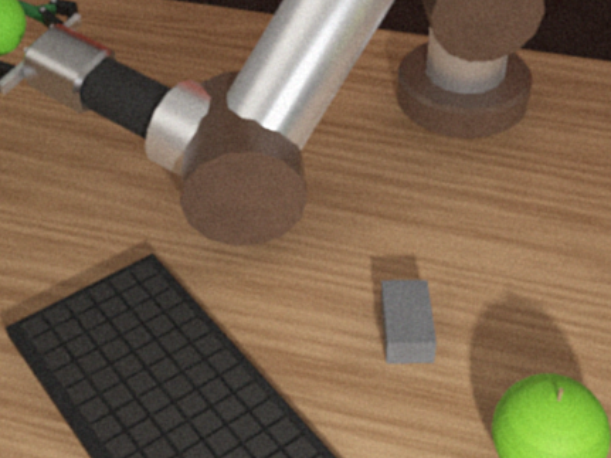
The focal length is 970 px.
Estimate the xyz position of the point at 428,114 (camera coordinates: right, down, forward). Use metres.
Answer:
(0.116, -0.108, 0.908)

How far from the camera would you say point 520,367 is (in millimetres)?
720

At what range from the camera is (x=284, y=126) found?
75.3 centimetres

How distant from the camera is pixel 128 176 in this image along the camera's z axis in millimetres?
883

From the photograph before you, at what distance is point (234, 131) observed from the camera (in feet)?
2.425

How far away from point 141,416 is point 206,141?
0.695ft

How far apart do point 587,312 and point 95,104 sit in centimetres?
43.5

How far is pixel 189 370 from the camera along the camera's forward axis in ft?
2.300

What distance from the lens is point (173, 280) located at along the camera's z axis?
770 millimetres

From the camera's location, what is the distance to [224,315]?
2.496 ft

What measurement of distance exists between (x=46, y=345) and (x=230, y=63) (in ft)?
1.342

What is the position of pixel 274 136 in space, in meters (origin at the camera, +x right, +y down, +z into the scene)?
(-0.024, -0.071, 0.745)

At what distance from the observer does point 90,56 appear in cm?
81.4

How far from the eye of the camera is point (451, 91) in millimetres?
912

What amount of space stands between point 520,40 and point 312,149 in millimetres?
213

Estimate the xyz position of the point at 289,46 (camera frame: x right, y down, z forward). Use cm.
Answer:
(-1.2, -14.1, 74.1)
